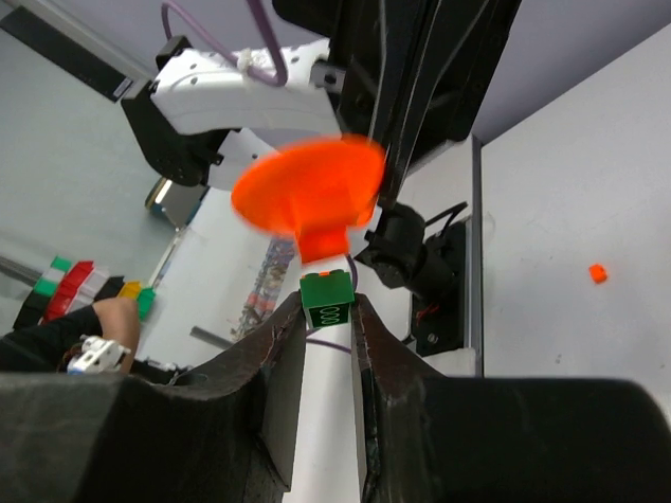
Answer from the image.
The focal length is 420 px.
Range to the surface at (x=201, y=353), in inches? About 88.5 inches
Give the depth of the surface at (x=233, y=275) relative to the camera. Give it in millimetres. About 2562 millimetres
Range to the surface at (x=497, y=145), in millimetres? About 648 millimetres
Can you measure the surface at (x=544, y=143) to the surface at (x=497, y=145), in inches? About 3.7 inches
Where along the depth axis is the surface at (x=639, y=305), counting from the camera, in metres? About 0.351 metres
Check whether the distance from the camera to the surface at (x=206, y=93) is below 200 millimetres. No
